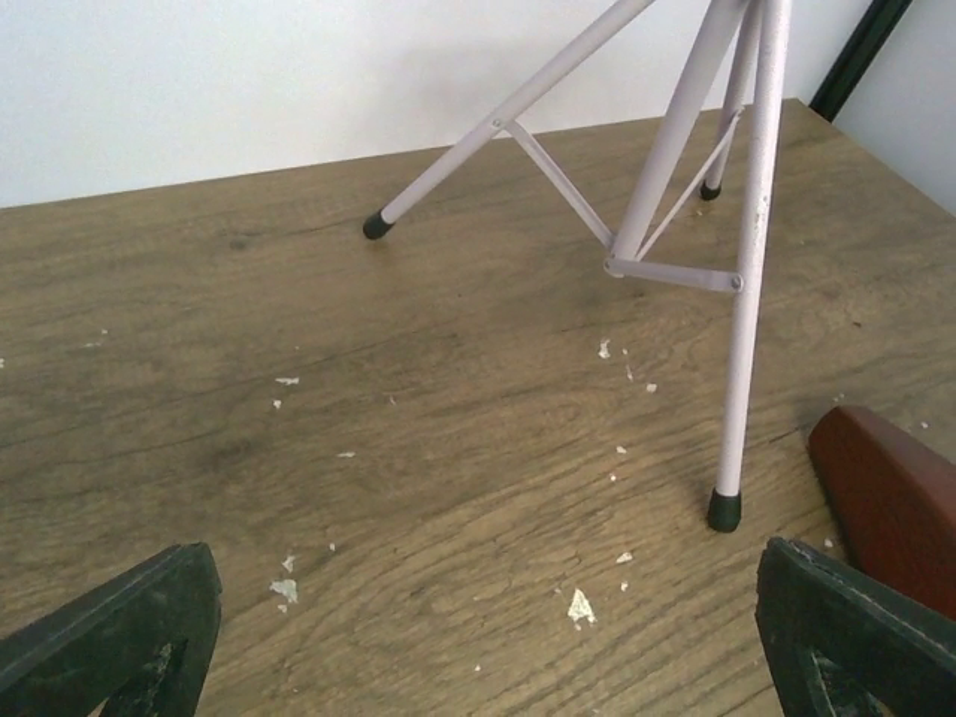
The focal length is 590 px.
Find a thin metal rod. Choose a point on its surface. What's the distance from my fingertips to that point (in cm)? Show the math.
Where the fingertips would meet: at (487, 576), depth ~ 9.5 cm
Thin metal rod: at (526, 141), depth ~ 41.1 cm
Ahead = object depth - fingertip depth = 41.1 - 9.5 = 31.6 cm
Right of the fingertips ~ 2.9 cm
Down from the fingertips ~ -19.1 cm
Total distance = sqrt(ahead**2 + right**2 + down**2) = sqrt(31.6**2 + 2.9**2 + (-19.1)**2) = 37.0 cm
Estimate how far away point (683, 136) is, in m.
0.366
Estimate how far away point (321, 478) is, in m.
0.359
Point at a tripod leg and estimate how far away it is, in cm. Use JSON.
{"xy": [774, 29], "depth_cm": 28.1}
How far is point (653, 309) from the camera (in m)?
0.489
